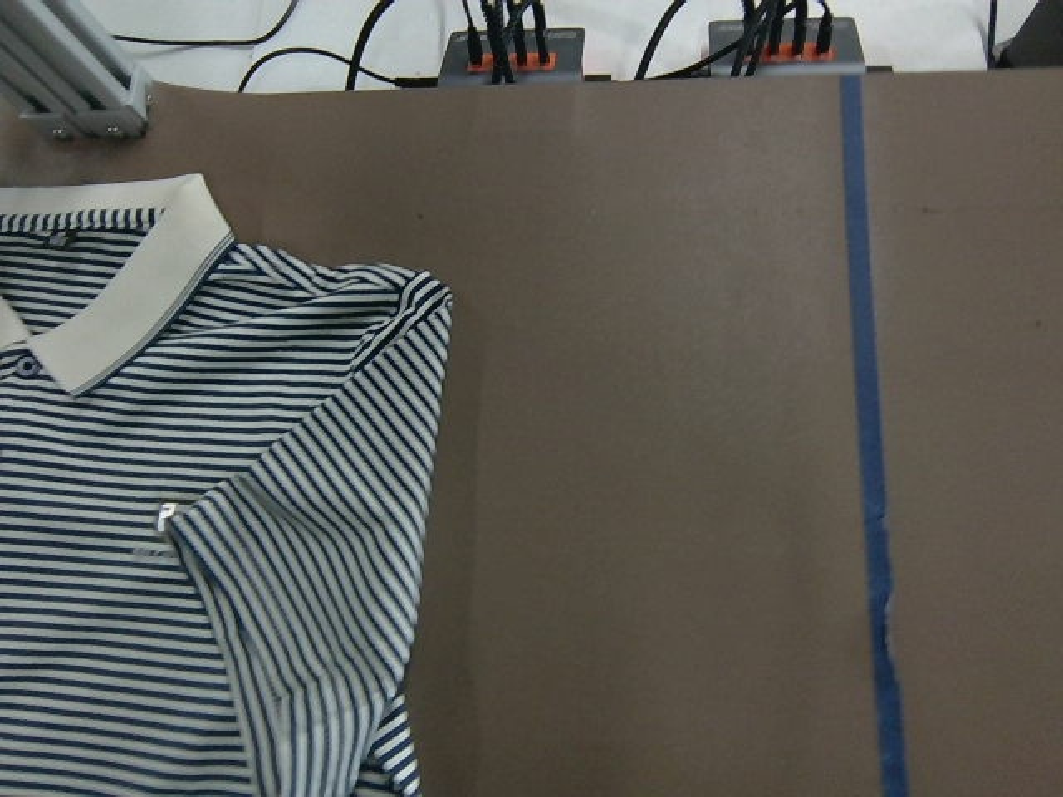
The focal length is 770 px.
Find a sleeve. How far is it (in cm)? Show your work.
Location: (301, 552)
Edge pixels: (173, 523), (422, 540)
Size in pixels = sqrt((422 - 173)^2 + (540 - 523)^2) = 250 px
Physical size: about 11.6 cm
Depth = focal length * physical size / size in pixels = 770 * 11.6 / 250 = 35.7 cm
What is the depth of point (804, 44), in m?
0.478
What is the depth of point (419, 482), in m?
0.347
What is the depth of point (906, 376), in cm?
34.5
